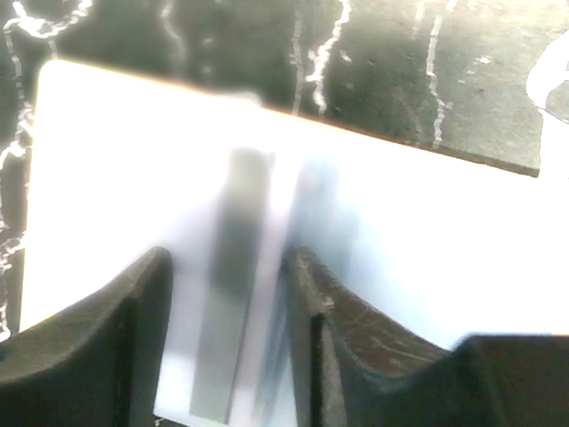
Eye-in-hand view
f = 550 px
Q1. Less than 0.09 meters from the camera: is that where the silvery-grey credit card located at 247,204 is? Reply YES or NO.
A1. NO

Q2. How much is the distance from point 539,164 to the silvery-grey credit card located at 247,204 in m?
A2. 0.074

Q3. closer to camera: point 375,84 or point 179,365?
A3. point 375,84

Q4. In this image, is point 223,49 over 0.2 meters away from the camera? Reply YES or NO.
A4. NO

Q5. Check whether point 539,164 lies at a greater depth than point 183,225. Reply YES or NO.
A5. NO

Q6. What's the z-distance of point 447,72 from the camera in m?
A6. 0.134

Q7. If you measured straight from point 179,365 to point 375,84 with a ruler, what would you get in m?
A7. 0.102

